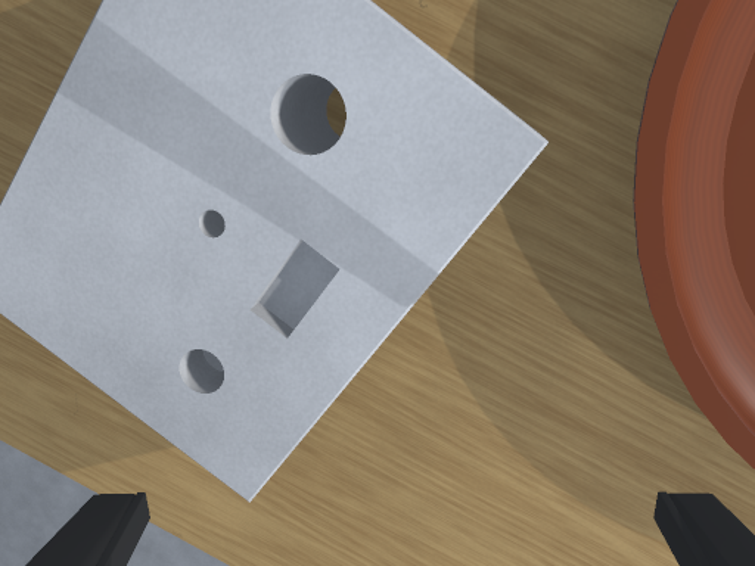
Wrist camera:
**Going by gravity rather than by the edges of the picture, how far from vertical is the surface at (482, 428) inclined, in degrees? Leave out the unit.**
90

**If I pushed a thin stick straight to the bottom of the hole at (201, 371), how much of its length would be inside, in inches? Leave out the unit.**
0.4

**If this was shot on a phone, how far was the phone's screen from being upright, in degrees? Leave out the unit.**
71

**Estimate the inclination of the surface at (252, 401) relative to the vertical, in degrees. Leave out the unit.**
90

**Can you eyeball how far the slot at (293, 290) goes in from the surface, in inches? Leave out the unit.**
0.2

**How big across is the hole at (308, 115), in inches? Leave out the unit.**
0.5

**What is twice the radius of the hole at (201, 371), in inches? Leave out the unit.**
0.4

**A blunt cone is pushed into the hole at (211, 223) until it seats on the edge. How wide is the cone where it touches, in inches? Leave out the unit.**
0.2

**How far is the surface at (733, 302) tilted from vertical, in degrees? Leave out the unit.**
68

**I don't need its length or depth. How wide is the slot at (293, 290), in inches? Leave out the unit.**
0.3

